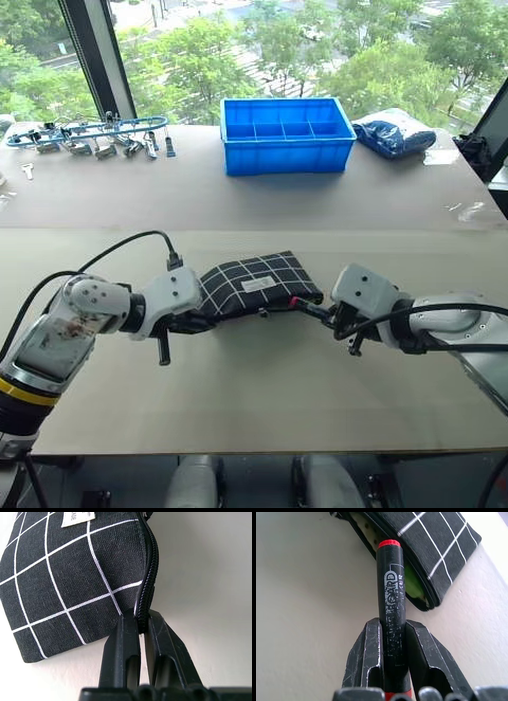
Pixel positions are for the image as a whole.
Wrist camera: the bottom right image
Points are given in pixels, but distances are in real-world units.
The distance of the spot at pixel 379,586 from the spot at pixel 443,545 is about ten centimetres.
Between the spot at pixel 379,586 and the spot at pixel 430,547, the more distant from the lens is the spot at pixel 430,547.
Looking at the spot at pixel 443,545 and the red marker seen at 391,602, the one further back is the spot at pixel 443,545.
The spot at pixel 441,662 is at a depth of six centimetres.
